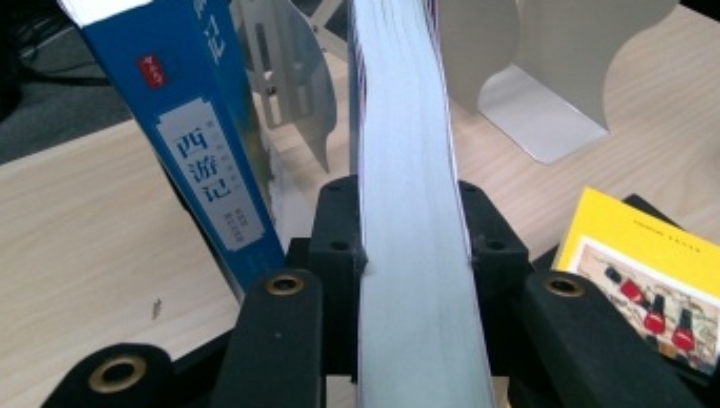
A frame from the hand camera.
1. Depth of the spot at <367, 207> from the viewer? Use mm.
About 89 millimeters
2. Kindly provide the distance between the spot at <487, 171> and the spot at <531, 242>. Use mm.
About 79 millimeters
3. Distance of the spot at <561, 154> relative to the spot at <533, 38>? Use mm.
About 131 millimeters
4. Need to know the nearer one: the spot at <30, 24> or the spot at <531, 242>.
The spot at <531, 242>
5. At what distance from the camera does the spot at <487, 171> appear? Use mm.
About 404 millimeters
